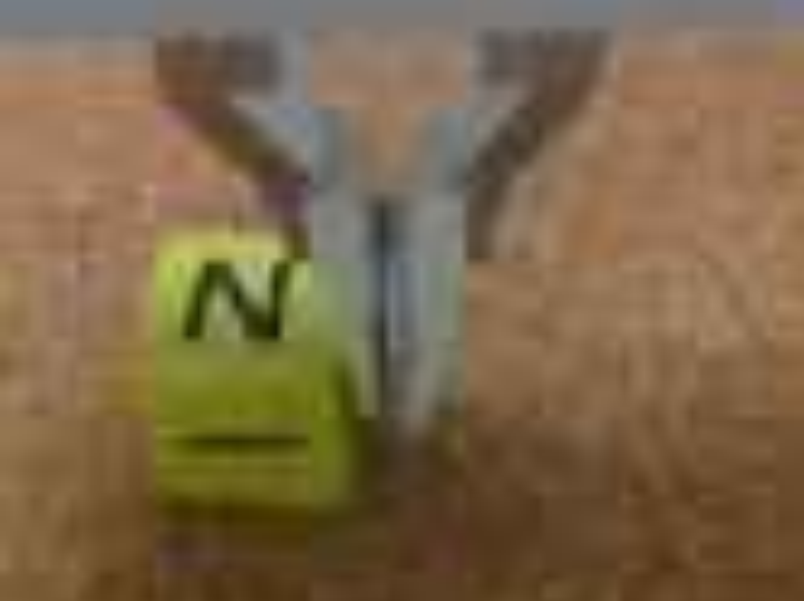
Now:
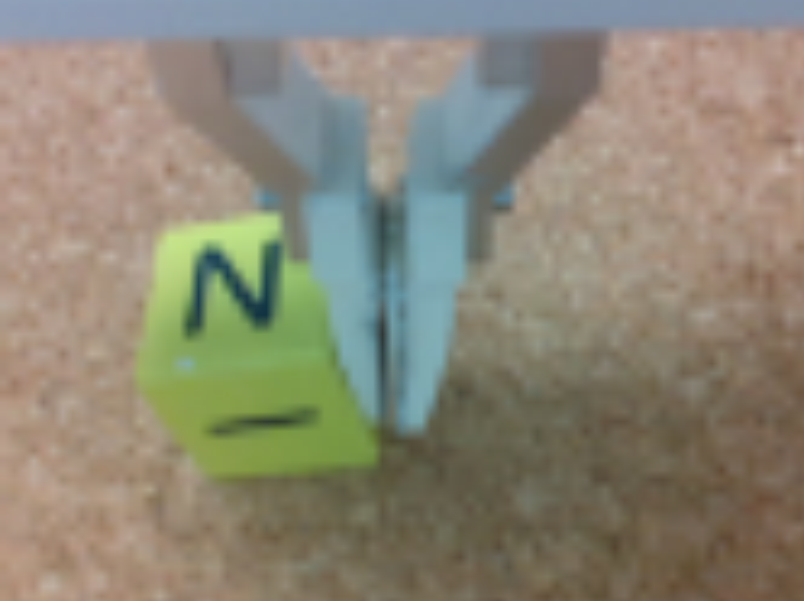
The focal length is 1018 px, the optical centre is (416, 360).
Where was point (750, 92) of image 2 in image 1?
[76, 199]
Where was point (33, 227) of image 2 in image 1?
out of view
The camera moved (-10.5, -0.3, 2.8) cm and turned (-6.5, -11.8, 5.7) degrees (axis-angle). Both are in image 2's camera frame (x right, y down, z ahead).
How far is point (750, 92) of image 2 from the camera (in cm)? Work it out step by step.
Same point in image 1: (76, 199)
Lens distortion: small
Without the rotation = (76, 199) rotated by (6.5, 11.8, -5.7) degrees = (273, 112)
Parallax in x = 273 - 750 = -477 px
Pixels from centre = 273 - 416 = -143 px
Depth = (focal length * move right - pixels from centre * move ahead) / parallax = (1018 * (-10.5) - (-143) * 2.8) / (-477) = (-10689 - (-400.4)) / (-477) = -10288.6 / (-477) = 21.6 cm
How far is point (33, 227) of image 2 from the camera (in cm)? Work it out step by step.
Same point in image 1: out of view, so can't triangulate
Depth ~ 25.0 cm
